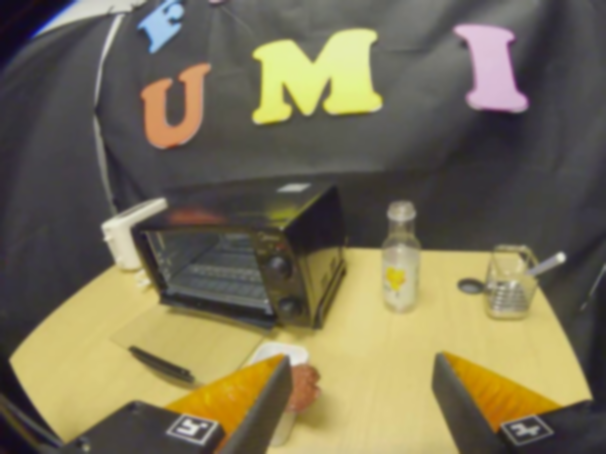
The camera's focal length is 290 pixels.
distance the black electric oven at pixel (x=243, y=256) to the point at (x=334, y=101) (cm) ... 49.0
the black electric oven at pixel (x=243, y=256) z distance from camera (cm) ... 64.0
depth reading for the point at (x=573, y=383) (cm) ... 18.3
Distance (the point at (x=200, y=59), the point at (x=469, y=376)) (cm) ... 100.9
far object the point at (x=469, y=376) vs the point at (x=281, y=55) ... point at (x=281, y=55)
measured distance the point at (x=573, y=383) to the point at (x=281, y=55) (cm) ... 102.0
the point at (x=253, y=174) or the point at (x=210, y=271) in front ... point at (x=210, y=271)
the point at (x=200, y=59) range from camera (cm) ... 70.8
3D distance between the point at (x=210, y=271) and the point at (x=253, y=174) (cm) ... 36.6
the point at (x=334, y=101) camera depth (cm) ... 66.6
